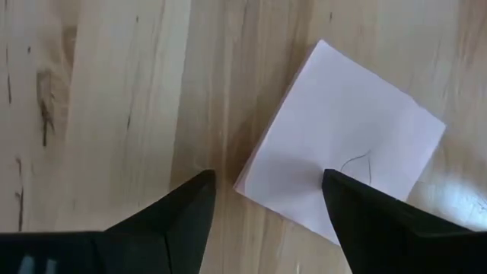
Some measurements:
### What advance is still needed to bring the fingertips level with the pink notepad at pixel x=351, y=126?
1.8 cm.

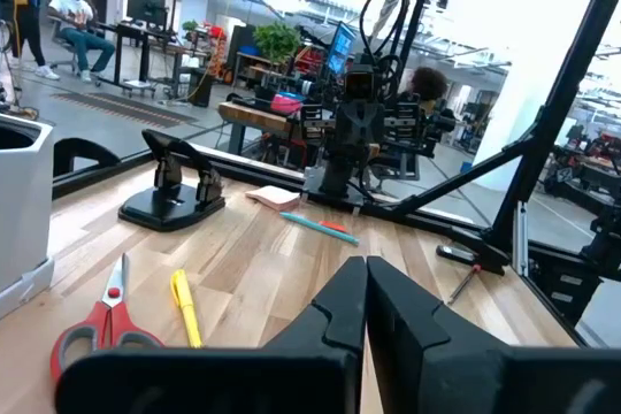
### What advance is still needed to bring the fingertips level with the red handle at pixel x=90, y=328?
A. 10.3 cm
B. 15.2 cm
B.

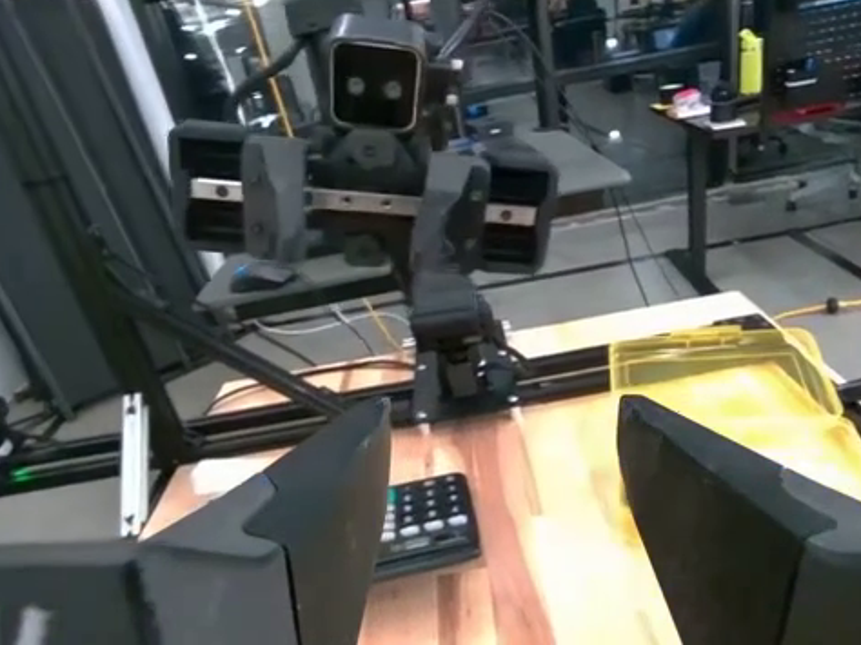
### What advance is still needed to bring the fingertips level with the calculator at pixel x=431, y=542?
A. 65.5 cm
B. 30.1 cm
B.

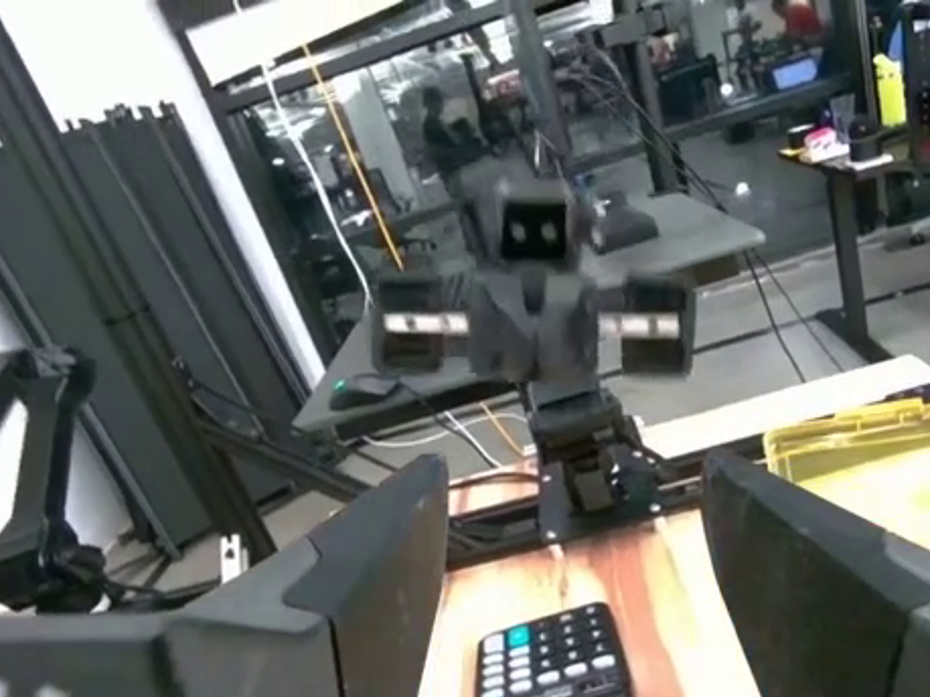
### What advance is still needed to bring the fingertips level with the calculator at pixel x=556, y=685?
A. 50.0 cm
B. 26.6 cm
B.

